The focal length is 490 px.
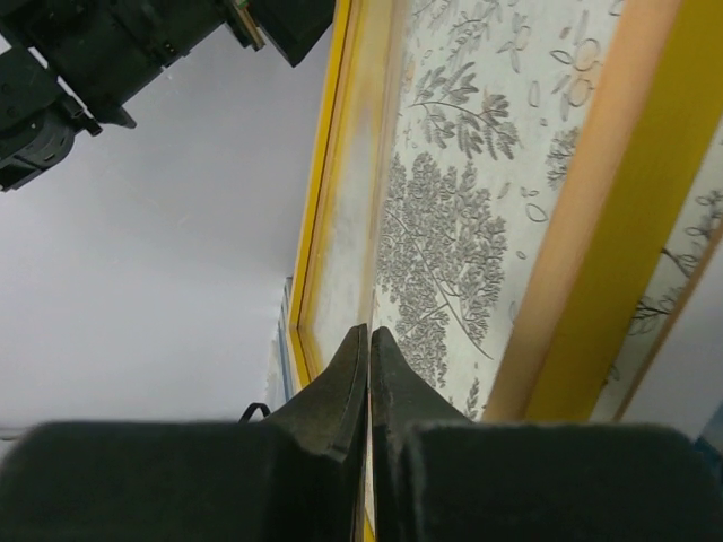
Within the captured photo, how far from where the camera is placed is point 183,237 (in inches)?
22.05

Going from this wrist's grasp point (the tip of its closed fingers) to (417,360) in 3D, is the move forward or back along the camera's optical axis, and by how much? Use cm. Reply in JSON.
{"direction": "forward", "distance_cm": 7.3}

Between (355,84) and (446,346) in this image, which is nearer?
(446,346)

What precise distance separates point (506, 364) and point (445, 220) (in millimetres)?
96

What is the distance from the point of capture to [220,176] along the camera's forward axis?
0.529 m

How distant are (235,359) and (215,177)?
0.878 ft

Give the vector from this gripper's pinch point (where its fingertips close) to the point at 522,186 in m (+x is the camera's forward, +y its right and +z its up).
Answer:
(0.007, 0.049, 0.047)

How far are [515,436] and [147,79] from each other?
1.249ft

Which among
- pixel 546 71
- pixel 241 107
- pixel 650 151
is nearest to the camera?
pixel 650 151

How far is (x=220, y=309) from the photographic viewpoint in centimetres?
62.6

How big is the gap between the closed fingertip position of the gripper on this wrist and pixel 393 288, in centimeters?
11.3

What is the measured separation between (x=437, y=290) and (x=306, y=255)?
0.893 ft

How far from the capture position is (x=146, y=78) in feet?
1.127

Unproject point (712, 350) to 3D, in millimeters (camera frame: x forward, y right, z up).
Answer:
(87, 64, -15)

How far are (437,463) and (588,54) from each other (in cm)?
13.5

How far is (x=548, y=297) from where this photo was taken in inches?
4.28

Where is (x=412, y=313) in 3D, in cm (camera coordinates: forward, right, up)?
(23.3, 2.5, -2.0)

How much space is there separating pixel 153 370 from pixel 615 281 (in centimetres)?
66.0

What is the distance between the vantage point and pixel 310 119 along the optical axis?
51.0 cm

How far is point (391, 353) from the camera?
11.4 centimetres

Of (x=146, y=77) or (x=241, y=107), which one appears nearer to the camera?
(x=146, y=77)

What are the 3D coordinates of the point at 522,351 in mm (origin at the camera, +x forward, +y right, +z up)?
(117, 39, -19)

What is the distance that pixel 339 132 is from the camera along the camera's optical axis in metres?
0.412

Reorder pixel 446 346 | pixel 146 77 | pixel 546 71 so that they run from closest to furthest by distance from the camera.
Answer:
pixel 546 71
pixel 446 346
pixel 146 77

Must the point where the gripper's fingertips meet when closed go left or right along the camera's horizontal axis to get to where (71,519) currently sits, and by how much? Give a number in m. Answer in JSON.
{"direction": "left", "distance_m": 0.021}

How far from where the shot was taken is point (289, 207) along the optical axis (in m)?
0.564
